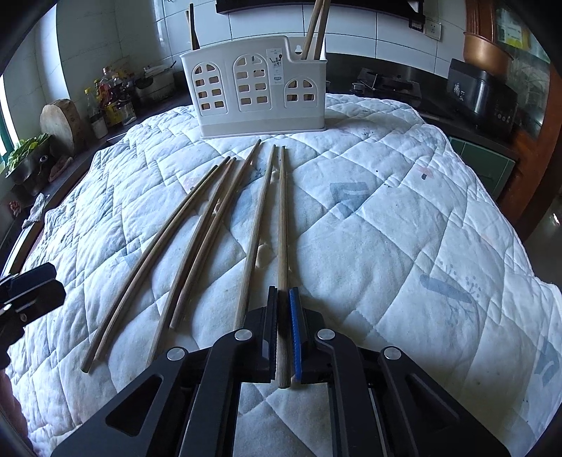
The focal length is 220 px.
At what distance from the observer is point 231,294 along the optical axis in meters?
0.133

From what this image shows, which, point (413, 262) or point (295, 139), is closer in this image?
point (413, 262)

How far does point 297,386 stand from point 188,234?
0.138 meters

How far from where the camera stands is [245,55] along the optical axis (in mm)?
190

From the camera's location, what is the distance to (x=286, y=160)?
228 millimetres

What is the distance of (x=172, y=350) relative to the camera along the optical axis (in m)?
0.064

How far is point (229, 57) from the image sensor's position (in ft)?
0.627

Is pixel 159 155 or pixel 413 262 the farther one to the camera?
pixel 159 155

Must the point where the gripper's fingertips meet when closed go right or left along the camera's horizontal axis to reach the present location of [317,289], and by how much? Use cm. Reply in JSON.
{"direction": "right", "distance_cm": 2.3}

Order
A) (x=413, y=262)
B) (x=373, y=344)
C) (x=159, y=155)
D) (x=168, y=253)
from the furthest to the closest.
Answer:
1. (x=159, y=155)
2. (x=168, y=253)
3. (x=413, y=262)
4. (x=373, y=344)

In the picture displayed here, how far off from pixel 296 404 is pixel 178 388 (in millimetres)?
69

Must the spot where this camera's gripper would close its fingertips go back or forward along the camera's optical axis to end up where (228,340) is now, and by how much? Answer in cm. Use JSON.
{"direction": "back", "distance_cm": 5.5}

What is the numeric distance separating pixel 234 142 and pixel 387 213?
216 millimetres

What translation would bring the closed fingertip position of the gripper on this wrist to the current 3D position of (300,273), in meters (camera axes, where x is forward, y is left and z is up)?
(0.011, -0.012, 0.014)

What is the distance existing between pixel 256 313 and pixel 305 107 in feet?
0.873

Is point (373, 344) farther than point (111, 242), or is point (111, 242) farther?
point (111, 242)

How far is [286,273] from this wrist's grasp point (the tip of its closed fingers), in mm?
17

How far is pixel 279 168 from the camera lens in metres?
0.216

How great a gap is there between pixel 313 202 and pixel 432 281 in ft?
0.383

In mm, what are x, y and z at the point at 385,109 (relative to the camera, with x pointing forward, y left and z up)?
(353, -221, 272)

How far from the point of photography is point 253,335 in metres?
0.077

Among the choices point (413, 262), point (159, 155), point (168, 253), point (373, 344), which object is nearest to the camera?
point (373, 344)

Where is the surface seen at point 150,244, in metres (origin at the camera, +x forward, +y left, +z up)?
(0.159, 0.109, -0.004)

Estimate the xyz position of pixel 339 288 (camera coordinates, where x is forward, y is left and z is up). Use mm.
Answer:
(131, -38, -31)

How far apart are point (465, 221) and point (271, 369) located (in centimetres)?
21.8

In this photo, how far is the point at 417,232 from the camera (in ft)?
0.502

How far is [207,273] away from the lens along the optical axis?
14.4 centimetres
